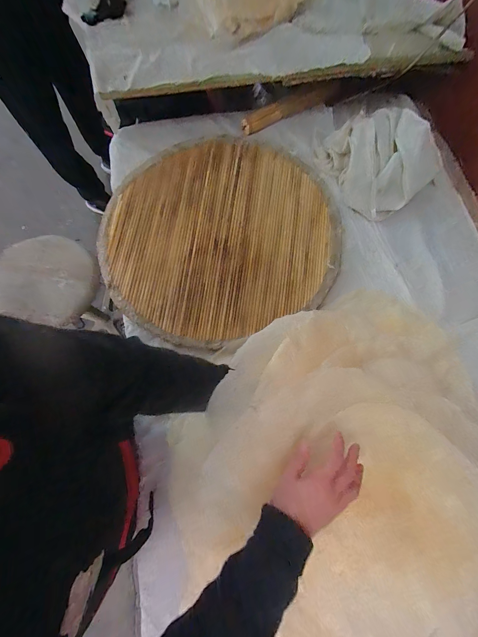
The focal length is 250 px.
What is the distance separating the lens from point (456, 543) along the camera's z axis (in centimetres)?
36.6

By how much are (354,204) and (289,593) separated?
78.1 centimetres

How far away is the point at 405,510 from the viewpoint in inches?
15.16

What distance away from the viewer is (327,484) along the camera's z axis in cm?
31.4

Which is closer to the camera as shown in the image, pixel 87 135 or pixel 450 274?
pixel 450 274

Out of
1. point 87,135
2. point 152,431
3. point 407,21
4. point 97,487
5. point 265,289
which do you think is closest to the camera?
point 97,487

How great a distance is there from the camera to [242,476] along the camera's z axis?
40.3cm

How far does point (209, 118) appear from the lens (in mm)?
791

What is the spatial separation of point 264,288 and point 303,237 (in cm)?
18.4

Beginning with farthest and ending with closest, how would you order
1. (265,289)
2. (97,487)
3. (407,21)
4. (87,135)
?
(87,135)
(407,21)
(265,289)
(97,487)

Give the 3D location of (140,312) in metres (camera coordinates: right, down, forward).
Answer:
(-0.239, -0.014, 0.598)

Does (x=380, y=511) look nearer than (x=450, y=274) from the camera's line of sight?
Yes

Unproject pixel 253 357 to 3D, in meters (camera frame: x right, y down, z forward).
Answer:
(0.022, 0.061, 0.380)

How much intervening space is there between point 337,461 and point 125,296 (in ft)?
1.827

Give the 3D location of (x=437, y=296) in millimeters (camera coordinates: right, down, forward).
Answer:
(506, -56, 629)

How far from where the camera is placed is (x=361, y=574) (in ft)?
1.240

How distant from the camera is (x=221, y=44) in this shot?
0.614 meters

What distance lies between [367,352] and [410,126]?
0.621m

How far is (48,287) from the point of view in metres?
0.804

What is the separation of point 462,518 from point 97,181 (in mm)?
1840

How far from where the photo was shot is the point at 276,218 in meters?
0.674

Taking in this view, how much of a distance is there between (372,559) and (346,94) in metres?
1.113

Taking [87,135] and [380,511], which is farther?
[87,135]
